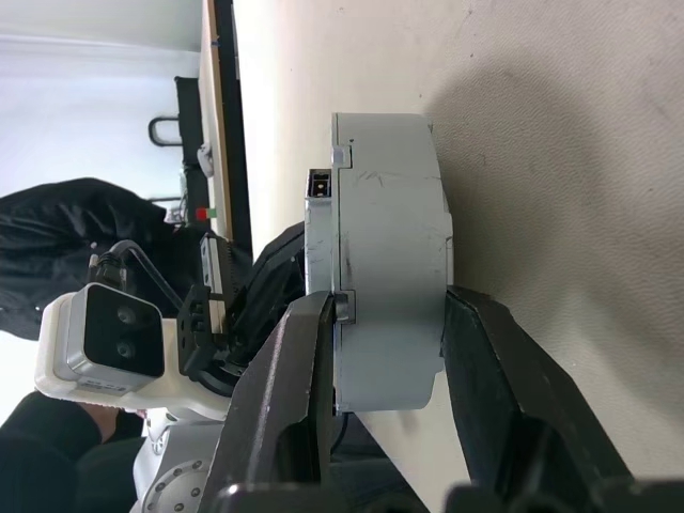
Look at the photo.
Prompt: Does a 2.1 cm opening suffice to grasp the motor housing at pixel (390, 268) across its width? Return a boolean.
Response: false

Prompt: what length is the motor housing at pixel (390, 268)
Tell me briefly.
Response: It measures roughly 8.0 cm.

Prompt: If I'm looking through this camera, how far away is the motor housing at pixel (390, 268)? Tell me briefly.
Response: Around 9.5 cm.

